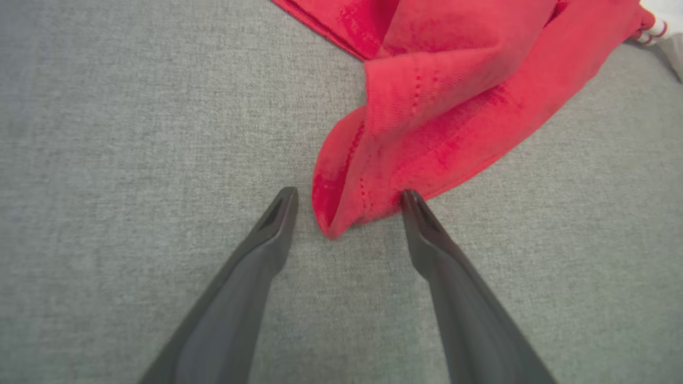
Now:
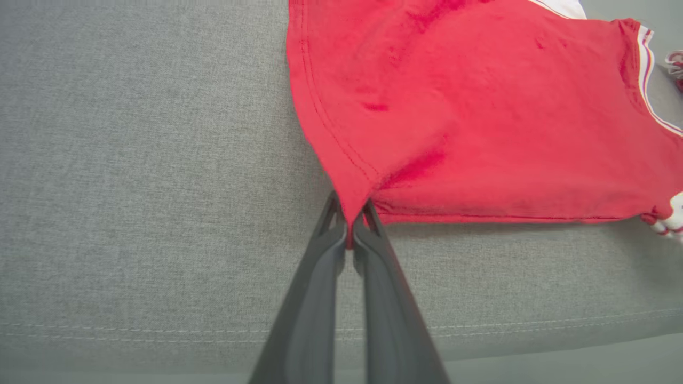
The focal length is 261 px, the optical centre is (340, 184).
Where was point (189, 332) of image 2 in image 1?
out of view
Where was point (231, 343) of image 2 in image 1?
out of view
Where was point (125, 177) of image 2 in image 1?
out of view
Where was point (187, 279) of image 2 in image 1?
out of view
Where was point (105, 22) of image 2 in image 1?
out of view
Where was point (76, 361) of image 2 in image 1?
out of view
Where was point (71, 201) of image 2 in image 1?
out of view
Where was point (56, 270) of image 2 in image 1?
out of view
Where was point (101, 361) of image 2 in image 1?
out of view
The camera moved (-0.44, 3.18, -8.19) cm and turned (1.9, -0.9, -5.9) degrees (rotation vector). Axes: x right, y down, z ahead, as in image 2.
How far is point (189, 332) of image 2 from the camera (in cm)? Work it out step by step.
In image 1: out of view, so can't triangulate
Depth ≈ 14.6 cm
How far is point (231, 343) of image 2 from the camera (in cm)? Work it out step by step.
In image 1: out of view, so can't triangulate
Depth ≈ 15.0 cm
